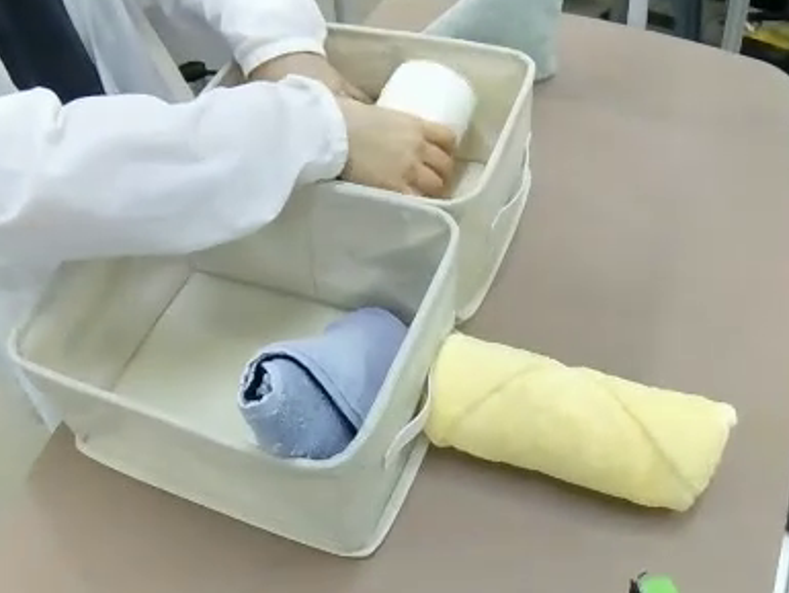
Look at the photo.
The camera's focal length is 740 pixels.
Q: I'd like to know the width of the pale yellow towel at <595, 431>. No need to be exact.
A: About 3 inches, judging by the image.
